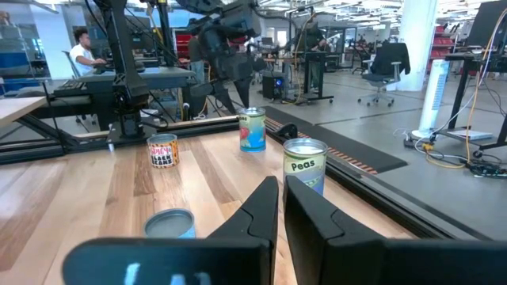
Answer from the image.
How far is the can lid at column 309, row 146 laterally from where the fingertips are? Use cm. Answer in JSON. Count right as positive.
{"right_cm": 6.7}
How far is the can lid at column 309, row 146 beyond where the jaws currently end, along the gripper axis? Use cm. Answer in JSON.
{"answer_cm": 27.4}
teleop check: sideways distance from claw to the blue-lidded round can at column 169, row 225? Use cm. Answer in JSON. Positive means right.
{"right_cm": -13.3}
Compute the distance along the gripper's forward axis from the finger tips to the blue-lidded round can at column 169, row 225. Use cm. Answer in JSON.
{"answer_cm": 19.4}
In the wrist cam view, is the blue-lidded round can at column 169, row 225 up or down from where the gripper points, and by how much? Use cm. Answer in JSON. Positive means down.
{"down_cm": 17.1}
